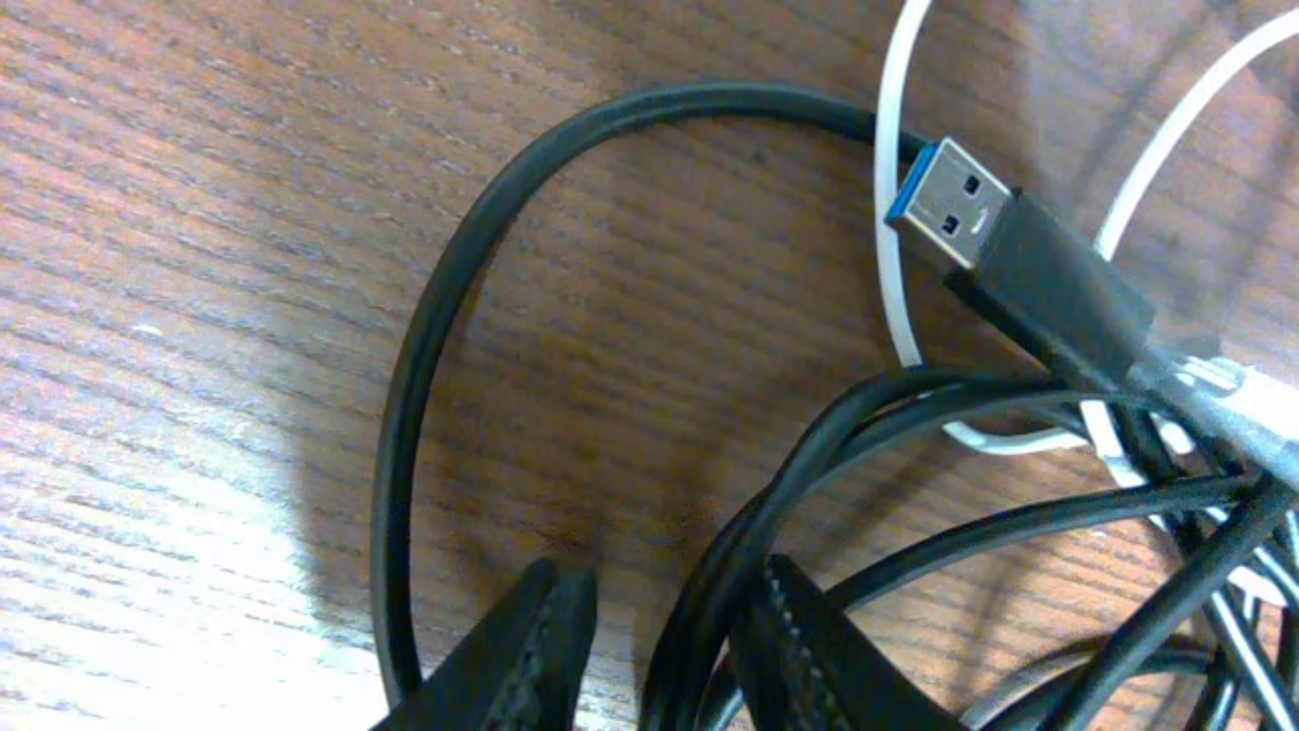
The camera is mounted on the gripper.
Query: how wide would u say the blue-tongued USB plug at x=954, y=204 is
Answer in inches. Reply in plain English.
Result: Best guess: 0.5in.
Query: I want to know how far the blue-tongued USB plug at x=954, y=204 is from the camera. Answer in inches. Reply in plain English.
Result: 3.5in from the camera.
